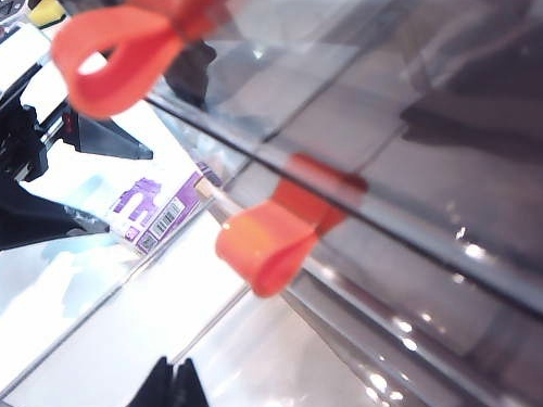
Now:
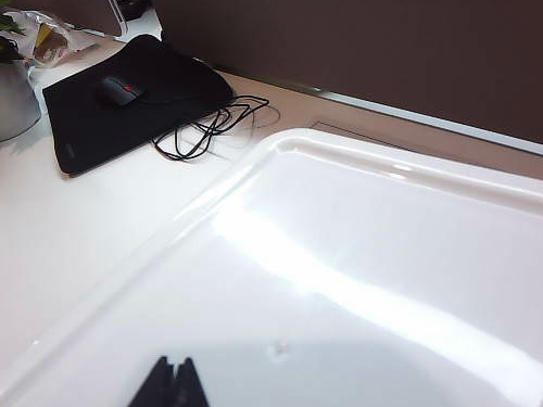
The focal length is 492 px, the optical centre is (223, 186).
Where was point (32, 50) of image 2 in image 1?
out of view
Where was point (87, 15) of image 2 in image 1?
out of view
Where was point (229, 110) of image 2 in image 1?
out of view
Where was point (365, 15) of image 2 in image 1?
out of view
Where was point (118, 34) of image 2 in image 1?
out of view
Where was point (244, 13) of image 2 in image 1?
out of view
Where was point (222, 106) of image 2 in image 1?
out of view
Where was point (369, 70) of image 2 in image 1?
out of view
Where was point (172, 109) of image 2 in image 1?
out of view
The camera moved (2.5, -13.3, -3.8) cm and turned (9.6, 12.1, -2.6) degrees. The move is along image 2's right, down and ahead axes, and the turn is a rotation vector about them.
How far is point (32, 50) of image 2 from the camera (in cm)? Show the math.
In image 1: out of view, so can't triangulate
Depth ≈ 114.2 cm
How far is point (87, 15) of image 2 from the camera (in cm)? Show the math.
In image 1: out of view, so can't triangulate
Depth ≈ 118.3 cm
